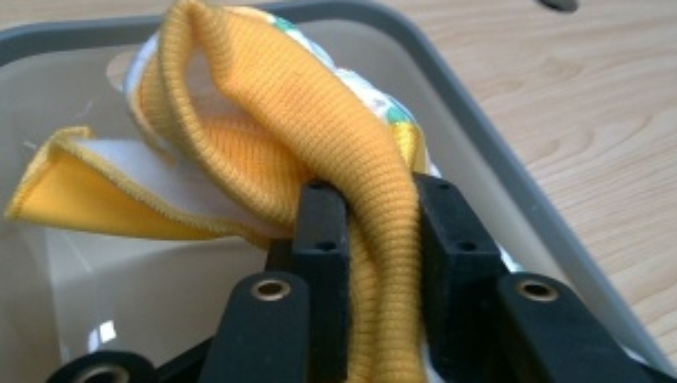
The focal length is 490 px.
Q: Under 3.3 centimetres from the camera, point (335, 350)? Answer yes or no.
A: no
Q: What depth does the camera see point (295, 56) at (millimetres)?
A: 104 millimetres
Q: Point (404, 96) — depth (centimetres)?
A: 24.0 centimetres
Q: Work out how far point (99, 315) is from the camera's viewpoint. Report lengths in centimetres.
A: 21.1 centimetres
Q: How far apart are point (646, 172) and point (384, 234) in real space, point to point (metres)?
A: 0.319 metres
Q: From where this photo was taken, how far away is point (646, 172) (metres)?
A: 0.336 metres
